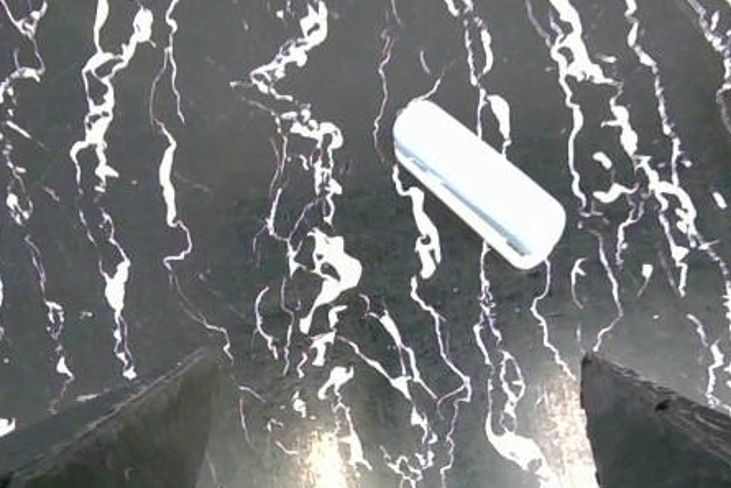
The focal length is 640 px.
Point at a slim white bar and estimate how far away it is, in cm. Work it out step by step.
Pixel: (496, 199)
Endpoints: (397, 117), (552, 247)
Span in pixels = sqrt((552 - 397)**2 + (247 - 117)**2) = 202 px
Real span ~ 10.6 cm
Distance from the camera = focal length * real span / span in pixels = 640 * 10.6 / 202 = 33.6 cm
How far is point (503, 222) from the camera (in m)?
0.316
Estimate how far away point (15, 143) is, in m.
0.381
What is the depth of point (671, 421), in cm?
9.9
